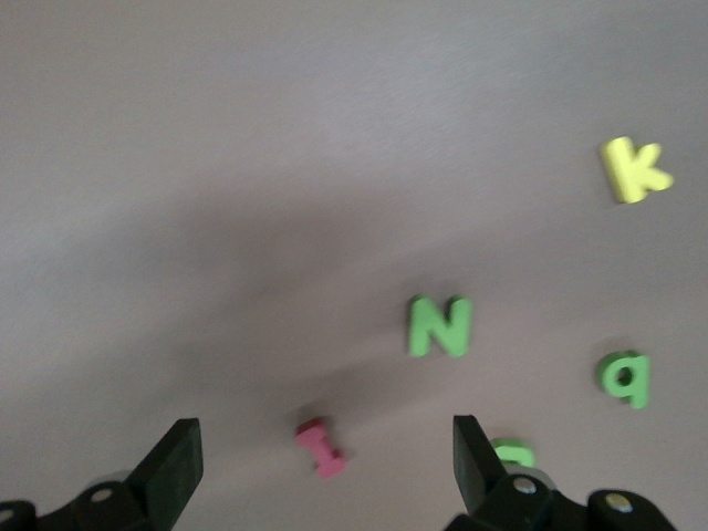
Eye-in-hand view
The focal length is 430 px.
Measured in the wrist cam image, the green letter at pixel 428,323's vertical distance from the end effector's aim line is 0.024 meters up.
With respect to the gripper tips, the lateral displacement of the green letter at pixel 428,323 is 0.049 meters to the right.
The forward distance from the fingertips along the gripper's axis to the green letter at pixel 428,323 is 0.060 meters.
